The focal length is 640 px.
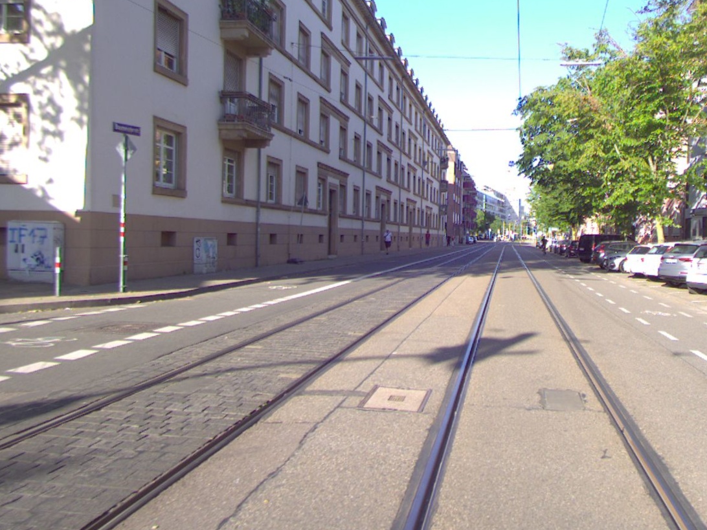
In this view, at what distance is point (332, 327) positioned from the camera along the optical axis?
10043 mm

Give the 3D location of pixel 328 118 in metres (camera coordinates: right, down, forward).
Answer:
(-1.26, -7.45, 34.11)

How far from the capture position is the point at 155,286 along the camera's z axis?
15.6 metres

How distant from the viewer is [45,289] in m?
14.0

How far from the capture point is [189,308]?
1238 centimetres

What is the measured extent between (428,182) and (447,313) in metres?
65.0

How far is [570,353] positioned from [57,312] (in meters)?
8.58

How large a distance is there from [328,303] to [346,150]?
25.4 metres

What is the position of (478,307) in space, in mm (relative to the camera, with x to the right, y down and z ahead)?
(2579, 851, 13066)

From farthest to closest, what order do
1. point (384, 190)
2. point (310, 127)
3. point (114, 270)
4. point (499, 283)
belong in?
point (384, 190)
point (310, 127)
point (499, 283)
point (114, 270)

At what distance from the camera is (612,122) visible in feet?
96.9

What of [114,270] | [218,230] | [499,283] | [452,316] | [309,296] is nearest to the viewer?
[452,316]

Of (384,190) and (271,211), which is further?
(384,190)

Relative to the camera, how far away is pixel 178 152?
64.0 ft

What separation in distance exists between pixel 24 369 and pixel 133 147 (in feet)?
35.9

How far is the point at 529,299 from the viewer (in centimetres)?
1485

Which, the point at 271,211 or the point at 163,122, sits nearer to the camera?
the point at 163,122

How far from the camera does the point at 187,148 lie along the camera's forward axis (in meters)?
19.8

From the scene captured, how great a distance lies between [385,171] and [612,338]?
40938 mm

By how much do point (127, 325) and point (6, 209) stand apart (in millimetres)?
7865

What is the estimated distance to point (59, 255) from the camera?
1337 centimetres

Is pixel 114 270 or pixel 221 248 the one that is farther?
pixel 221 248

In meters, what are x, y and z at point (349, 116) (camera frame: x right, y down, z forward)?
(-0.14, -8.50, 38.16)
